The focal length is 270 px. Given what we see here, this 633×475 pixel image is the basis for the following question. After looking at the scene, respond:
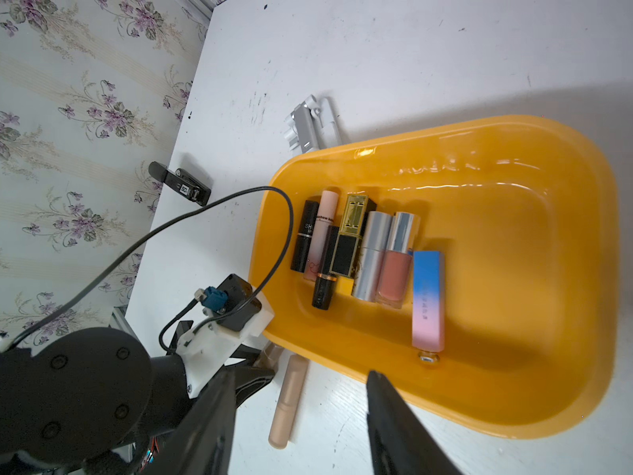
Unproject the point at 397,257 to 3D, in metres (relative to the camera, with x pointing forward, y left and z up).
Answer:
(0.229, -0.067, -0.016)

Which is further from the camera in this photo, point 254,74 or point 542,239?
point 254,74

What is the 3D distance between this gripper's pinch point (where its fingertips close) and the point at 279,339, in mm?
156

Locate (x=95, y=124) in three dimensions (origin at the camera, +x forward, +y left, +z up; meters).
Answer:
(0.523, 0.469, 0.223)

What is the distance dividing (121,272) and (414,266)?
690 millimetres

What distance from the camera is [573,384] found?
0.480 ft

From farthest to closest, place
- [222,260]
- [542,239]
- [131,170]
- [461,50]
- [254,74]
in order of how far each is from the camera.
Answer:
[131,170] → [254,74] → [222,260] → [461,50] → [542,239]

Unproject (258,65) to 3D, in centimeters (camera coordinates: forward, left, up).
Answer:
(44.4, 10.0, 27.3)

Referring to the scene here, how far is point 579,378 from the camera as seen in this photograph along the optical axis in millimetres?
144

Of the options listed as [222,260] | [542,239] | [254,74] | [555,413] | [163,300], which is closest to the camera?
[555,413]

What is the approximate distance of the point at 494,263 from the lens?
0.21 meters

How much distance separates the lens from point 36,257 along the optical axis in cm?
49.4

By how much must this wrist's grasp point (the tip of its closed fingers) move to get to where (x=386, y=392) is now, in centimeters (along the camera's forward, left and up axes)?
(-1.1, -2.8, 0.6)

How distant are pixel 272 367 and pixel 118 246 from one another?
54.0 centimetres

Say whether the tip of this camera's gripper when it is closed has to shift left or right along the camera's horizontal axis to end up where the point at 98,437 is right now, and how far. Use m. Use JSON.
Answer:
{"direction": "left", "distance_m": 0.119}

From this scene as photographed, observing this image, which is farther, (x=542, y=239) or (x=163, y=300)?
(x=163, y=300)

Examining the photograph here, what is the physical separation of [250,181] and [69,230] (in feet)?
1.48

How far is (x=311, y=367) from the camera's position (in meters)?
0.28

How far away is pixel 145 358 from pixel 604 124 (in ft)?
1.08

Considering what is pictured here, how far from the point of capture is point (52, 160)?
483 mm

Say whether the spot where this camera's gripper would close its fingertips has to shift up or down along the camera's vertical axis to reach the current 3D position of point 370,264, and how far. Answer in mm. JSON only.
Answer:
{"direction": "up", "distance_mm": 28}

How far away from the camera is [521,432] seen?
0.475 ft

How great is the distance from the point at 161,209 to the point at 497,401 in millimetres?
614

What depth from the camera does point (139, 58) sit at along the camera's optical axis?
0.56m

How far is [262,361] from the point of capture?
0.927 feet

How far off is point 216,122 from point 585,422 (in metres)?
0.56

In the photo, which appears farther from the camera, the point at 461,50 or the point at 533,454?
the point at 461,50
